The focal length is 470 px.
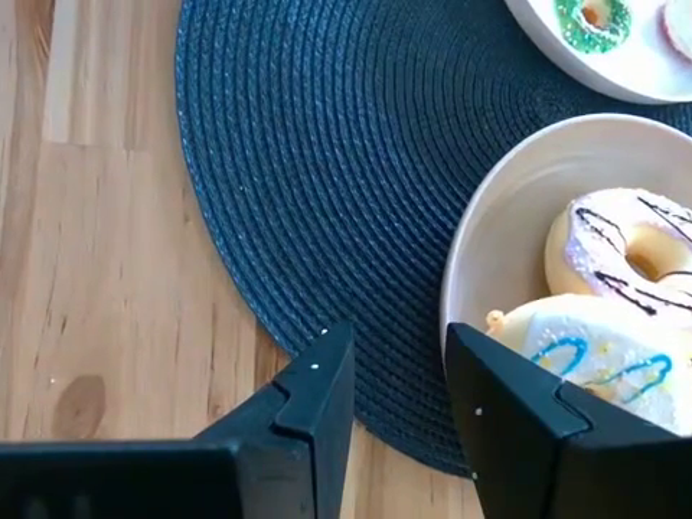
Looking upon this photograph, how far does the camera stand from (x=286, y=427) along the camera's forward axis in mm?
61

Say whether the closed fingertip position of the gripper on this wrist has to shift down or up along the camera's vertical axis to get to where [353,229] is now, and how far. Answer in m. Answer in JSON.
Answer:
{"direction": "up", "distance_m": 0.033}

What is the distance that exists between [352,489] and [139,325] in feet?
0.376

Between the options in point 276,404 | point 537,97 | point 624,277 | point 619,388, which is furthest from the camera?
point 537,97

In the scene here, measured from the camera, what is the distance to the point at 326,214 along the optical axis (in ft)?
0.701

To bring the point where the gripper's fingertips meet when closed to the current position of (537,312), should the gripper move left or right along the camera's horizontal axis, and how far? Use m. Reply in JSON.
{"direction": "right", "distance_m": 0.056}

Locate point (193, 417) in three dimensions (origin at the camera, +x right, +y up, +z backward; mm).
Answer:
(-62, -65, -193)

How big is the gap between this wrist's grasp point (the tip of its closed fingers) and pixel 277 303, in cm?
10.4

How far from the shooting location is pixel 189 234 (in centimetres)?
20.2

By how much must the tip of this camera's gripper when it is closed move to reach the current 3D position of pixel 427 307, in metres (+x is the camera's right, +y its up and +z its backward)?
(0.025, -0.004, -0.110)

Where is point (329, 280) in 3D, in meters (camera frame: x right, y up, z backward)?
(-0.007, -0.009, -0.210)

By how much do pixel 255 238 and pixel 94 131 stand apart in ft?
0.265

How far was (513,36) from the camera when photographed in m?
0.251

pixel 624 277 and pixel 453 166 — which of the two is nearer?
pixel 624 277

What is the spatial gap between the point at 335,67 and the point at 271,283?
10.8 centimetres

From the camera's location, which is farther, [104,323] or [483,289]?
[483,289]

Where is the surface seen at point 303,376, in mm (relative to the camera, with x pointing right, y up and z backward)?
(-7, -19, -77)

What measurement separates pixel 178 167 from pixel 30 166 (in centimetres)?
5.7

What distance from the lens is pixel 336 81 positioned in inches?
8.81

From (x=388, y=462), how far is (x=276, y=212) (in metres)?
0.122

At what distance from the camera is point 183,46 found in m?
0.210

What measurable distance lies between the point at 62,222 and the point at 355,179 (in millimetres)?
125

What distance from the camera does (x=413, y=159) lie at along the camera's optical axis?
0.227 meters

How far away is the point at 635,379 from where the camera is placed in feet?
0.518

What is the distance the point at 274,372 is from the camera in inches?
7.95

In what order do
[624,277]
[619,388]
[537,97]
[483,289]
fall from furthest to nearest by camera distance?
[537,97]
[483,289]
[624,277]
[619,388]

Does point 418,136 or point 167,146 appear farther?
point 418,136
